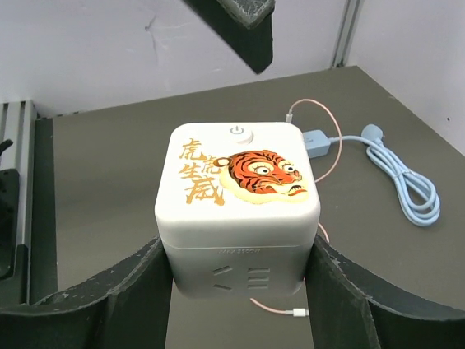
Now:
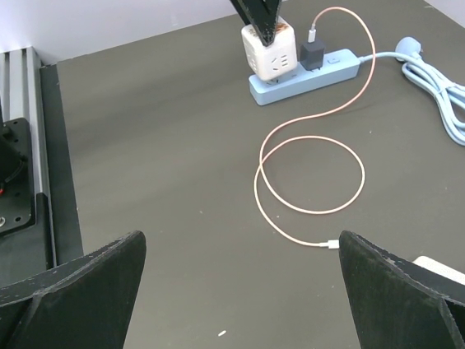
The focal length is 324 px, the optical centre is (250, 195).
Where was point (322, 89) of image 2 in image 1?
hidden
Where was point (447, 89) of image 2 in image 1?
[403, 173]
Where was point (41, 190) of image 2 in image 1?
[23, 242]
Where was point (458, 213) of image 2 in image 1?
[411, 288]
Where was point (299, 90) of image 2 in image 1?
hidden
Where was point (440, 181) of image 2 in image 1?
[396, 257]
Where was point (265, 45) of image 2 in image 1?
hidden
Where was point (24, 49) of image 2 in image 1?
[23, 102]
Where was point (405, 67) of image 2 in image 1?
[369, 149]
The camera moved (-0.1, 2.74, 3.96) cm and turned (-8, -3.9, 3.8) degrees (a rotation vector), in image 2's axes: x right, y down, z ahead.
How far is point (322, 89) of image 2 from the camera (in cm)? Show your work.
Same point in image 1: hidden, so can't triangulate
Depth by eye ~ 50.2 cm
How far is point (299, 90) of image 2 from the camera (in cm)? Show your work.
Same point in image 1: hidden, so can't triangulate
Depth by eye ~ 49.0 cm
